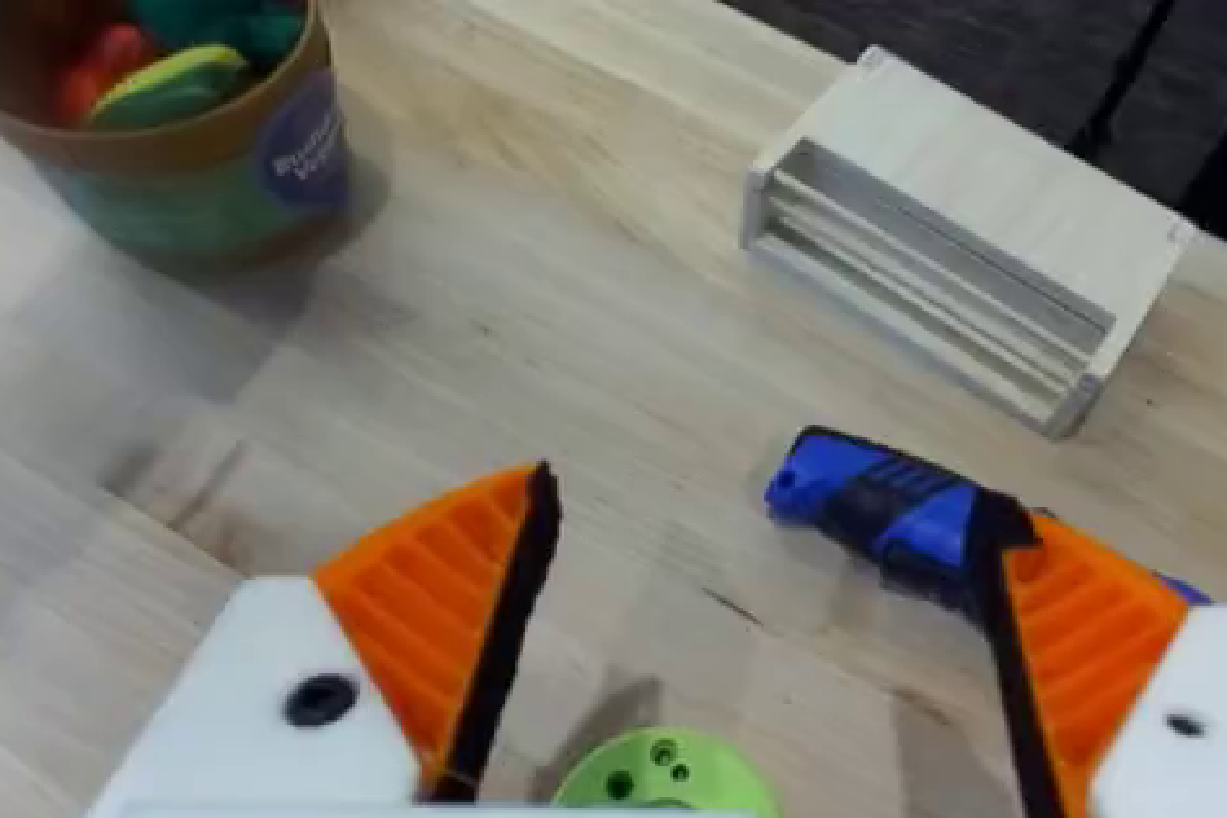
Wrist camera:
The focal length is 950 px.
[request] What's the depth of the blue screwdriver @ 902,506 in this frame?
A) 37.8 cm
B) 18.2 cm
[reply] A
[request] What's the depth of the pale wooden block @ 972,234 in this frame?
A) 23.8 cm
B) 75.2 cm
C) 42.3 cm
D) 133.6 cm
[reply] C
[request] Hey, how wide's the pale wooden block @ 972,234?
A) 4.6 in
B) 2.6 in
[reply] A
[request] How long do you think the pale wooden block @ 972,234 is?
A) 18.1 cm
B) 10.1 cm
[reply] A
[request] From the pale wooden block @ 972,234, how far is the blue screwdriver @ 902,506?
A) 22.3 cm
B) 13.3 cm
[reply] B
